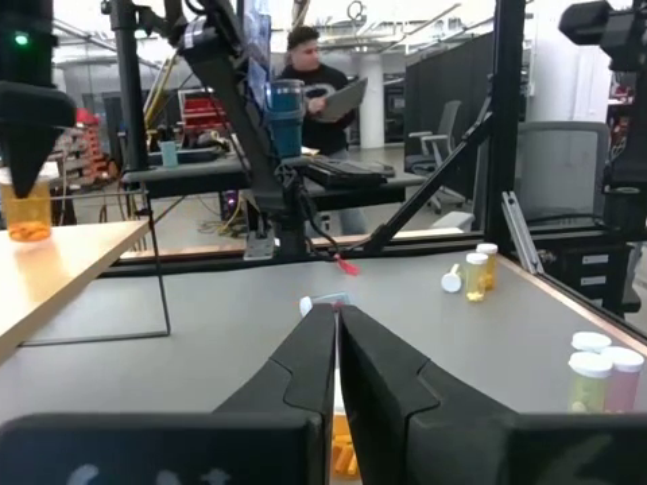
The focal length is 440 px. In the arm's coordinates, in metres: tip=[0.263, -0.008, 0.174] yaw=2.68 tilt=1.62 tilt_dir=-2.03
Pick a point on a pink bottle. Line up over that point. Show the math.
Pink bottle: at (626, 359)
Where the gripper would land: below the image
Gap right in the image ~ 0.233 m
Gap up in the image ~ 0.194 m
Image right, in the arm's axes = (cos(yaw), sin(yaw)) = (cos(2.68), sin(2.68)) = (-0.895, 0.445)
Image up, in the arm's axes = (-sin(yaw), cos(yaw)) = (-0.445, -0.895)
Move = gap right * image right + gap up * image up = 0.233 * (-0.895, 0.445) + 0.194 * (-0.445, -0.895) = (-0.295, -0.070) m
Target = tip + move = (0.263, -0.008) + (-0.295, -0.070) = (-0.032, -0.078) m
Distance to move = sqrt((-0.295)**2 + (-0.070)**2) = 0.303 m
Lined up already (within 0.02 m)? 0.303 >= 0.02, so no
